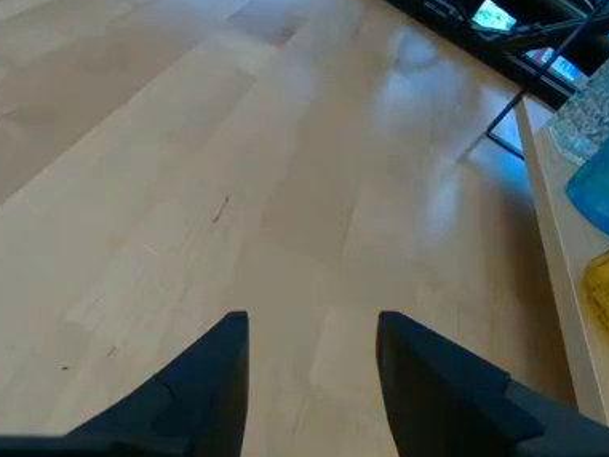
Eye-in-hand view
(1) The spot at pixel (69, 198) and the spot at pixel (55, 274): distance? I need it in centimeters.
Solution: 4.0 cm.
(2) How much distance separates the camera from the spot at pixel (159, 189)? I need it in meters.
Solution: 0.244 m.
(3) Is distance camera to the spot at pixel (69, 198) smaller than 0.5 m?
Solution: Yes.
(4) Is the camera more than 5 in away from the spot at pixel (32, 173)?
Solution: Yes.
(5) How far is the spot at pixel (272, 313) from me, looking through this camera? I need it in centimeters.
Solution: 22.8 cm.
